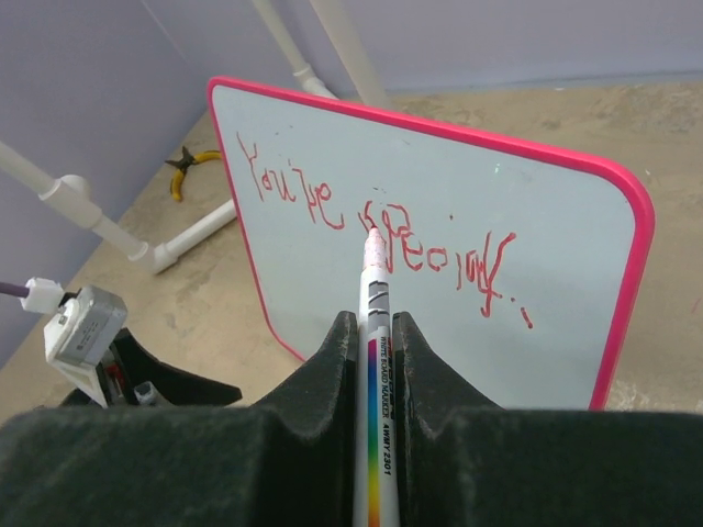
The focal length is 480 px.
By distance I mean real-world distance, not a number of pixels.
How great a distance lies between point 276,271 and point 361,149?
20.6cm

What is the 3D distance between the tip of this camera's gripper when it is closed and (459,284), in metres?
0.123

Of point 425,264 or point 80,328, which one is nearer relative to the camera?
point 425,264

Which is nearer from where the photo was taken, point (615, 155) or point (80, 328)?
point (80, 328)

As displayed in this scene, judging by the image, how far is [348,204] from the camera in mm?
308

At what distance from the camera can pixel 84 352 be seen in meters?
0.306

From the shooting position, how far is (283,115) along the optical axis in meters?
0.319

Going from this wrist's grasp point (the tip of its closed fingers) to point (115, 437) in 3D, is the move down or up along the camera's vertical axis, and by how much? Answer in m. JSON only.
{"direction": "up", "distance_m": 0.016}

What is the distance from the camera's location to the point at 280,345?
55.4cm

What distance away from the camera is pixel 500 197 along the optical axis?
0.212 metres

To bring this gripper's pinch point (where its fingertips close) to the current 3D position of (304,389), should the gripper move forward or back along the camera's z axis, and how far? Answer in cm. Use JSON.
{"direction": "back", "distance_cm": 5.7}

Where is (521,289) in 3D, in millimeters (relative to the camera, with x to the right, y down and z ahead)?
(82, 12, 225)

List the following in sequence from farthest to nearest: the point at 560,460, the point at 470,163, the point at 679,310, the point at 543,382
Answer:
the point at 679,310, the point at 543,382, the point at 470,163, the point at 560,460

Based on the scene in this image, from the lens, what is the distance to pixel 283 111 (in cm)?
31.7

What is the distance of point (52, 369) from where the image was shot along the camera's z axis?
716mm

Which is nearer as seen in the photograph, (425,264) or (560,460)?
(560,460)

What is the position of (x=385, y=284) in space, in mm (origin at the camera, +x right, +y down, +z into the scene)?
(10, 7, 145)

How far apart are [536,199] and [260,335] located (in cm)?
43.7

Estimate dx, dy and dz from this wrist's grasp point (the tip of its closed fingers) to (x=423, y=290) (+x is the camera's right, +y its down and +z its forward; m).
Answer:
(0.036, -0.012, 0.139)

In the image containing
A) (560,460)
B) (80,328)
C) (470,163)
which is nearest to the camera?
(560,460)

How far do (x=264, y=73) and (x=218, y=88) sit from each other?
0.567 meters

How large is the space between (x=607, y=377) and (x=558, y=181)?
0.094 meters

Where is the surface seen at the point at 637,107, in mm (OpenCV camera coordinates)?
(331, -181, 529)

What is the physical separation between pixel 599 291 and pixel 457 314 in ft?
0.297

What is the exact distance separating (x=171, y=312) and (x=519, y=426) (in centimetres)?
69.3

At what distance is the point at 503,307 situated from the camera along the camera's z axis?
23.9 cm

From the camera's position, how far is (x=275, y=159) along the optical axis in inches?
14.00
